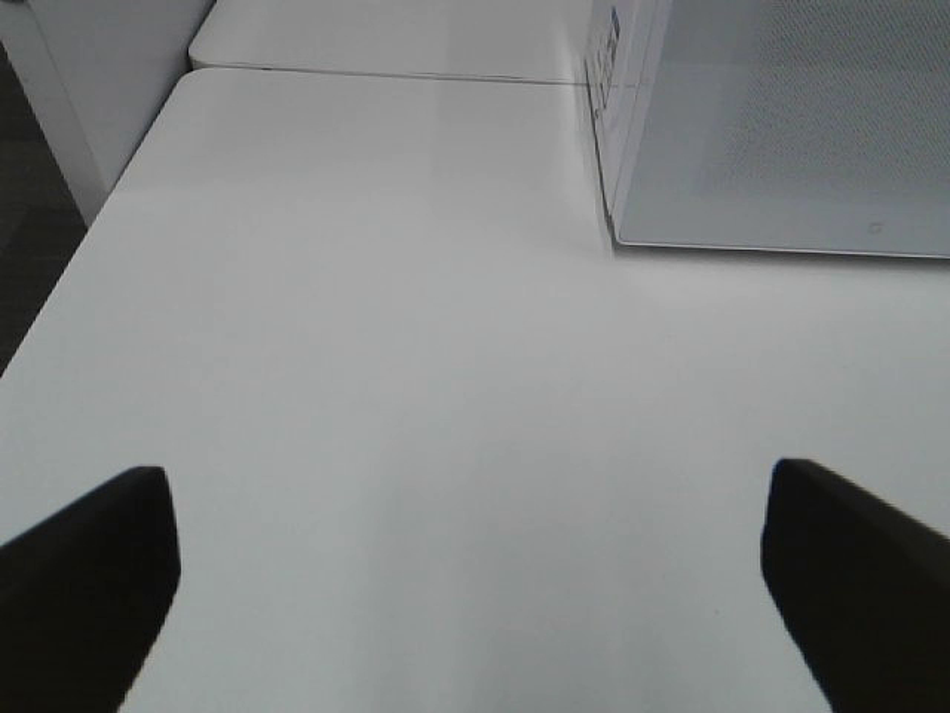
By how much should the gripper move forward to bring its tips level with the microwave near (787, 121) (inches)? 14.1 inches
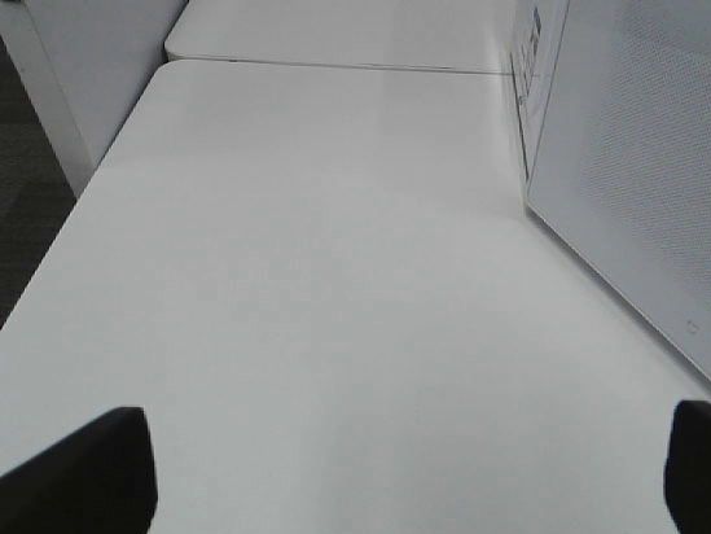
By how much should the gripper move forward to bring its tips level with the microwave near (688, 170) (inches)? 10.8 inches
